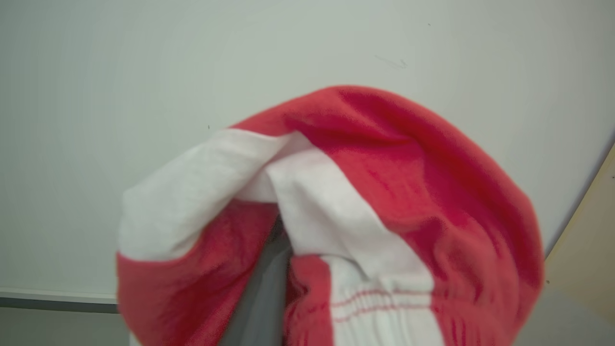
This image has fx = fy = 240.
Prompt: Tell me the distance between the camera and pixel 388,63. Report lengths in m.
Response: Along the camera's viewing axis, pixel 388,63 is 0.542 m out.

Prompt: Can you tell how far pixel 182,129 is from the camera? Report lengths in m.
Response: Measured from the camera, pixel 182,129 is 0.530 m away.

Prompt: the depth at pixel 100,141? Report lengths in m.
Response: The estimated depth of pixel 100,141 from the camera is 0.511 m.

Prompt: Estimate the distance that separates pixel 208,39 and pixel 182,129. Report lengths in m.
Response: Taking depth into account, pixel 208,39 and pixel 182,129 are 0.196 m apart.

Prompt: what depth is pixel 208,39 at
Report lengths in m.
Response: From the lens, pixel 208,39 is about 0.479 m away.

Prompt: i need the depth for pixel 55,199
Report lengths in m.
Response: The photo places pixel 55,199 at a depth of 0.538 m.

